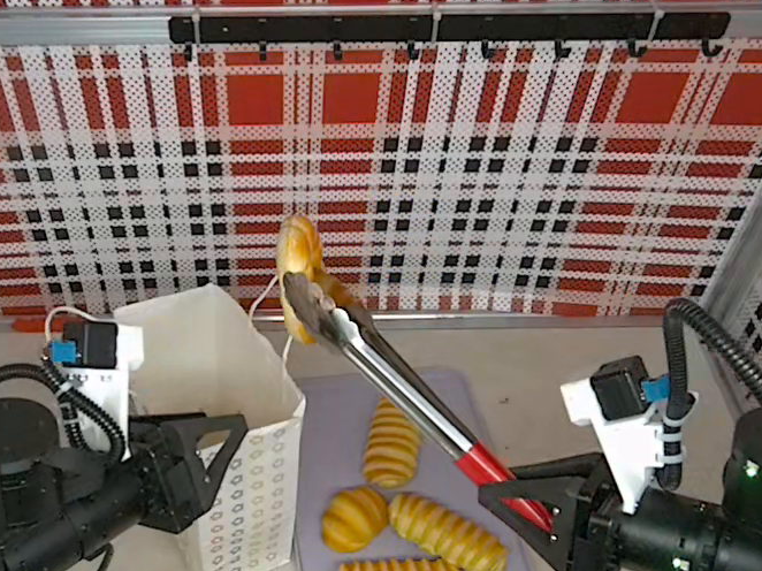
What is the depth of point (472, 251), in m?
1.21
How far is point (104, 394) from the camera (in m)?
0.56
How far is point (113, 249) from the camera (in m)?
1.19
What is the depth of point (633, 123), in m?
1.04
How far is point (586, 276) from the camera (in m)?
1.23
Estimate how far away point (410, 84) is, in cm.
100.1
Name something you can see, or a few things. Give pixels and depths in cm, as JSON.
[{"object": "long ridged bread loaf", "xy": [447, 535], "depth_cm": 95.3}, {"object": "round striped bun", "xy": [353, 516], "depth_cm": 97.8}]
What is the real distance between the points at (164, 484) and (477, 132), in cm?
72.0
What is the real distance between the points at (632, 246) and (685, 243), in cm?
6.8
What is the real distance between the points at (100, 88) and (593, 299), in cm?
75.4
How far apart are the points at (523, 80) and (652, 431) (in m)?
0.61
